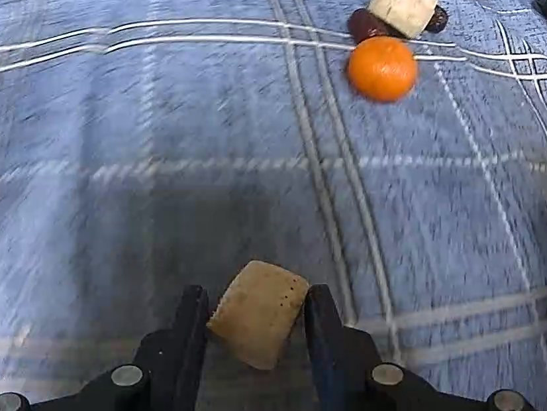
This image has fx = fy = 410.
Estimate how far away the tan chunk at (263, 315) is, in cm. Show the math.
Real size ≈ 2.1 cm
Endpoints: (221, 296), (292, 329)
Apparent size = √((292 − 221)² + (329 − 296)²) = 78 px
Distance from the camera = focal length × real size / apparent size = 410 × 2.1 / 78 = 11.0 cm
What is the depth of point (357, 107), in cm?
18.8
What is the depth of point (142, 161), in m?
0.159
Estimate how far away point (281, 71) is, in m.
0.192
